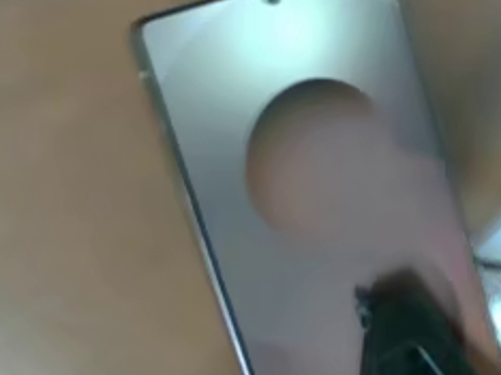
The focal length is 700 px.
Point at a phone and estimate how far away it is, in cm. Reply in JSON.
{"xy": [281, 78], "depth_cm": 17.7}
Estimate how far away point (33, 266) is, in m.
0.274
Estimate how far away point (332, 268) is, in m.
0.188
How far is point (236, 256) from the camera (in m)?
0.180
